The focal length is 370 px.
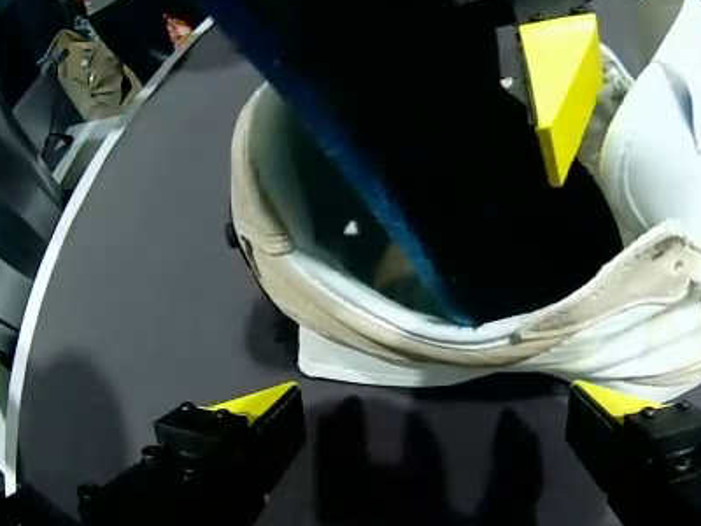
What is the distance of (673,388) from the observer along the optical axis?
113 millimetres

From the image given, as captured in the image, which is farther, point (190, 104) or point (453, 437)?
point (190, 104)

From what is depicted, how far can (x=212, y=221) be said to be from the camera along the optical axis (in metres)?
0.229

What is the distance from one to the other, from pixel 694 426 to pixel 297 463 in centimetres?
15.7

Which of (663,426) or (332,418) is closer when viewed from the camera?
(663,426)

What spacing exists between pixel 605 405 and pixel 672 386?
0.274 feet

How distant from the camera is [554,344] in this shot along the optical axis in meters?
0.094

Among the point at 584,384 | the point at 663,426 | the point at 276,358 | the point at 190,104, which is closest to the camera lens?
the point at 663,426

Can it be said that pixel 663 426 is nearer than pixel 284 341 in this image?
Yes

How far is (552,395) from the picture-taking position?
0.486 feet

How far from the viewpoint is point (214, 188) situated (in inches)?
9.55

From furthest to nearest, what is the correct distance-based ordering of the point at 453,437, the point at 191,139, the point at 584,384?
the point at 191,139, the point at 453,437, the point at 584,384

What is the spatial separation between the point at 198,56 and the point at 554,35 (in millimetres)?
401

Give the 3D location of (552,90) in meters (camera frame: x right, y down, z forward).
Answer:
(0.042, -0.038, 0.065)

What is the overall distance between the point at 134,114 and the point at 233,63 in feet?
0.392

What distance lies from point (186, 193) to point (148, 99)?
0.599ft

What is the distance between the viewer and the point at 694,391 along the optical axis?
0.128m

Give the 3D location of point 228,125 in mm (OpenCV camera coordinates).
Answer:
(-102, -107, 273)

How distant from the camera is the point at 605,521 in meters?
0.113

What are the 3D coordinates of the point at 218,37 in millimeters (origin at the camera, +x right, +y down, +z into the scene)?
(-173, -260, 366)

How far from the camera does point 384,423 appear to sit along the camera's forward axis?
15.8cm

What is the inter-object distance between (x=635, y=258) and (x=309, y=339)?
5.00 inches

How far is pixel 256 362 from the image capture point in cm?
18.2
